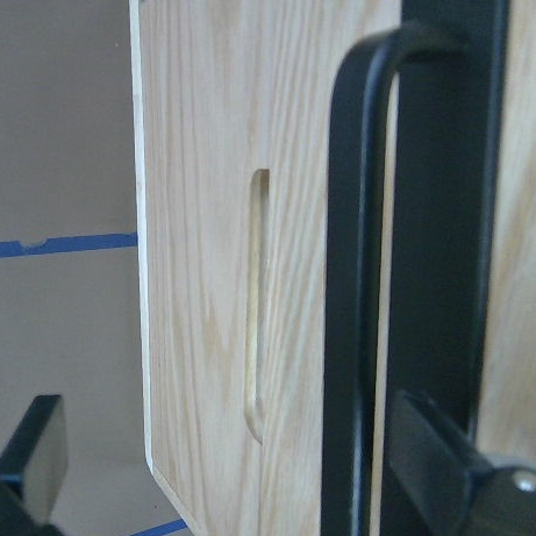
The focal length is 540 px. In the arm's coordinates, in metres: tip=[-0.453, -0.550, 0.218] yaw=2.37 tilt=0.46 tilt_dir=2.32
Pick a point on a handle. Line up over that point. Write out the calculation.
Handle: at (369, 69)
Where the gripper would land: (61, 270)
Error right in the picture ~ 0.021 m
Error up in the picture ~ 0.090 m
Picture right, in the arm's axes = (cos(yaw), sin(yaw)) = (cos(2.37), sin(2.37)) = (-0.717, 0.697)
Picture up, in the arm's axes = (-sin(yaw), cos(yaw)) = (-0.697, -0.717)
Move = error right * picture right + error up * picture up = 0.021 * (-0.717, 0.697) + 0.090 * (-0.697, -0.717) = (-0.078, -0.050) m
Goal = tip + move = (-0.453, -0.550) + (-0.078, -0.050) = (-0.531, -0.600) m
Length of the move = sqrt((-0.078)**2 + (-0.050)**2) = 0.093 m
Lined up before the move (within 0.02 m)? 0.093 >= 0.02, so no
